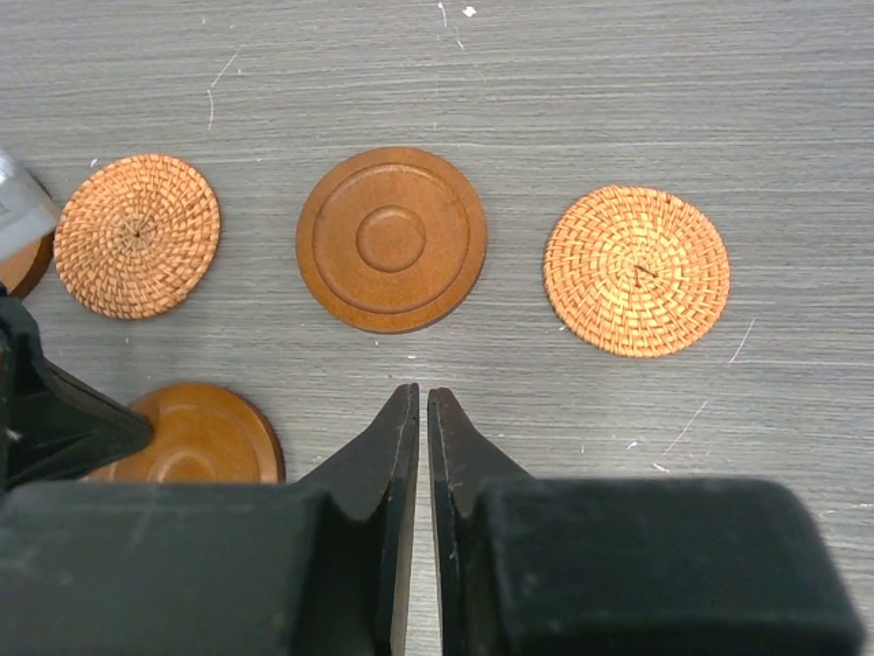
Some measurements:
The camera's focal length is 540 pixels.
Suppose the ringed brown coaster @ (635,265) gets nudged to the right in the picture; would it end up more centred?
Answer: no
Does a leftward nudge carry the ringed brown coaster @ (635,265) toward the centre or away from the centre of the image?
Answer: toward the centre
